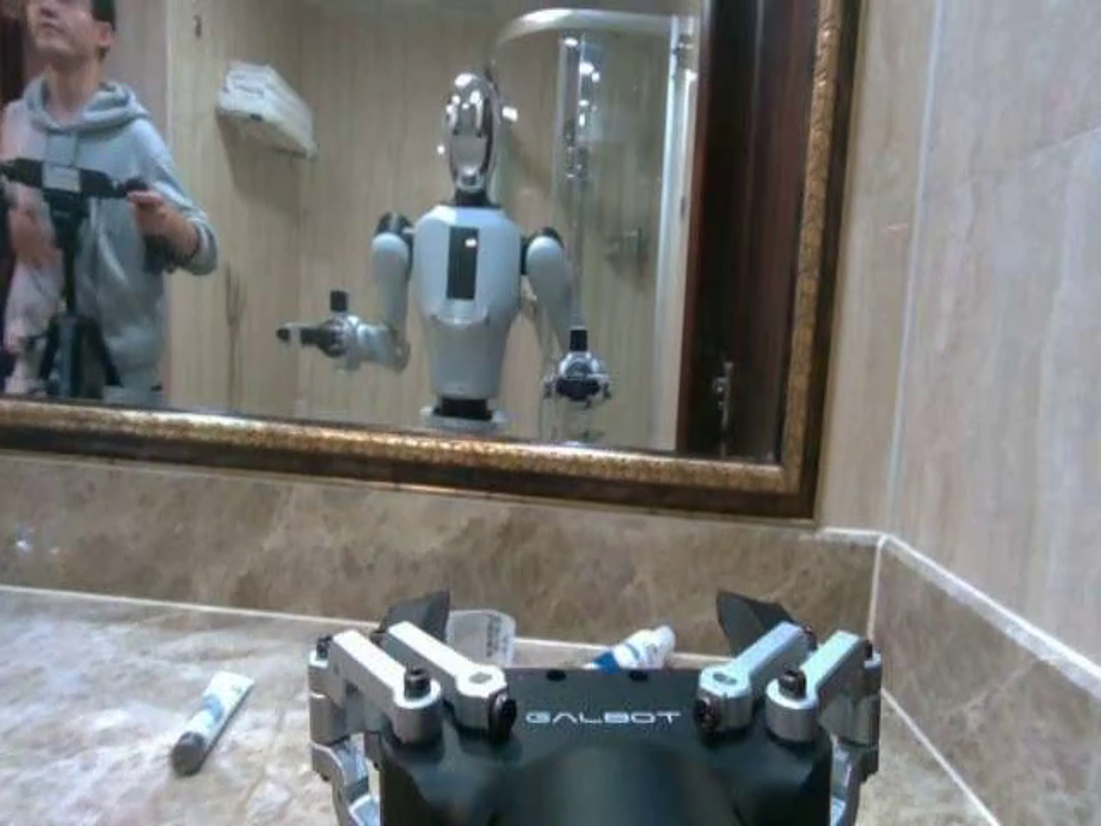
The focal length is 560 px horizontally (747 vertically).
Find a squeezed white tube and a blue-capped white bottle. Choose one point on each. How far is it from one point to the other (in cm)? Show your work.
Squeezed white tube: pixel (227, 689), depth ~ 52.3 cm
Blue-capped white bottle: pixel (647, 646), depth ~ 59.5 cm
Offset across the image ~ 40.6 cm
Depth offset = 59.5 - 52.3 = 7.2 cm
Distance = sqrt(offset across the image**2 + depth offset**2) = sqrt(40.6**2 + 7.2**2) = 41.2 cm
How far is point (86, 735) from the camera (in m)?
0.47
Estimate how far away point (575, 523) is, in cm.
65.3
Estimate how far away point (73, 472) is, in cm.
66.5
